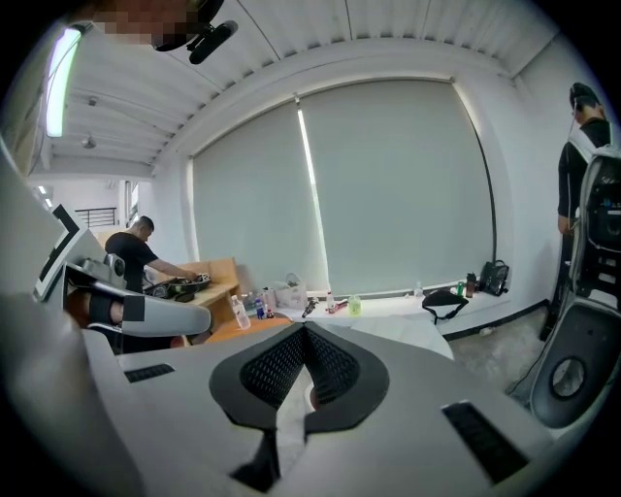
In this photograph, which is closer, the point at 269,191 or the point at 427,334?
the point at 427,334

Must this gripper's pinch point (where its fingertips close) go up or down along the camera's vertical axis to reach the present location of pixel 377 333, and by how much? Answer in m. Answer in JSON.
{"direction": "down", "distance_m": 0.560}

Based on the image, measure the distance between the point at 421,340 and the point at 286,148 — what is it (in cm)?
185.3

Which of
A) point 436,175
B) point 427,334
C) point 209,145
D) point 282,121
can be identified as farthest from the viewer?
point 209,145

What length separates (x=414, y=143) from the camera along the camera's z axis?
0.966 m

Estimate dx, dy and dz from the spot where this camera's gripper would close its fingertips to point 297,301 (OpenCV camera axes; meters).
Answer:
(-0.110, 0.461, 1.260)

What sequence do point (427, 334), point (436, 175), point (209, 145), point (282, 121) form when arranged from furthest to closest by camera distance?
point (209, 145) → point (282, 121) → point (436, 175) → point (427, 334)

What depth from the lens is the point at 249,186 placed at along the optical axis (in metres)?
1.439

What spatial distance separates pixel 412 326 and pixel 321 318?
0.724m

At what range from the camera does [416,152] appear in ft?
3.211

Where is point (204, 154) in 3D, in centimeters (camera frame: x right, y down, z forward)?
(-146.3, -129.9, 158.3)

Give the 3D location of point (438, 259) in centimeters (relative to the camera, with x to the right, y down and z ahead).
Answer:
(113.4, 10.2, 105.3)

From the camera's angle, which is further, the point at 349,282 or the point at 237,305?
the point at 349,282

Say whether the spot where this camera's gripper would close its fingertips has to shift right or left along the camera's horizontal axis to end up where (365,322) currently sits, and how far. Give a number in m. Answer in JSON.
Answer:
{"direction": "right", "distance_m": 0.439}

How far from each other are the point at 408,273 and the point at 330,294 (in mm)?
713

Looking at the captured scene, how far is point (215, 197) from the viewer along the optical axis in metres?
1.588

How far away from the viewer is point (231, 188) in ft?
4.943

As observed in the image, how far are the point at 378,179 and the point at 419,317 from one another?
1203 mm

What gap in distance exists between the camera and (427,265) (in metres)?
1.087

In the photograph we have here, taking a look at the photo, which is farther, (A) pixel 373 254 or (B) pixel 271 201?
(B) pixel 271 201

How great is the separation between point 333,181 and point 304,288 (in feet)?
3.452

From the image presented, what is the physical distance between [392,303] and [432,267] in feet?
1.589

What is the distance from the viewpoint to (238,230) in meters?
1.548

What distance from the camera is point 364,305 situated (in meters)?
1.277

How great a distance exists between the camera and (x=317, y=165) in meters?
1.231

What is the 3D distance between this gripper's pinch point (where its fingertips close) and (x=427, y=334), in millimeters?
949

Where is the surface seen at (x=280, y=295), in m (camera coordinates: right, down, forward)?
(-0.276, 0.459, 1.370)
